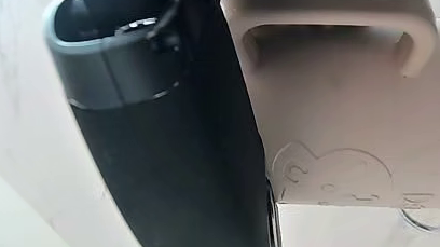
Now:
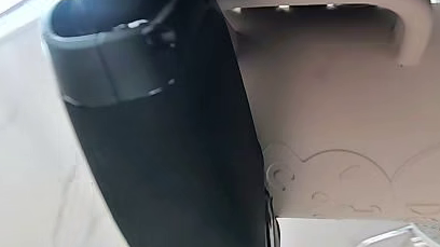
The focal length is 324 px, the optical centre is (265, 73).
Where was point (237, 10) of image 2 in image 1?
moved
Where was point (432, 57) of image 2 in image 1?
moved
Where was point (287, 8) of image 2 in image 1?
moved
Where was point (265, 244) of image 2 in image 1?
on the gripper
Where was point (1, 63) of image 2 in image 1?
out of view
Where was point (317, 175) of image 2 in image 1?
moved
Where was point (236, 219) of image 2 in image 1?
on the gripper
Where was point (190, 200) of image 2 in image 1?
on the gripper
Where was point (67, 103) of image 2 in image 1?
on the gripper
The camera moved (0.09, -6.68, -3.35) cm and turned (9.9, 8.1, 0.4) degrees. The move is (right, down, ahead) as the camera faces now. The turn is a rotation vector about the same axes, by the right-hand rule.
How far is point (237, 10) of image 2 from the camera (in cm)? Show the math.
Match in image 1: it moved, so can't triangulate
Estimated depth: about 9.0 cm
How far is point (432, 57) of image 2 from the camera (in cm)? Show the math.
Match in image 1: it moved, so can't triangulate
Estimated depth: about 8.7 cm
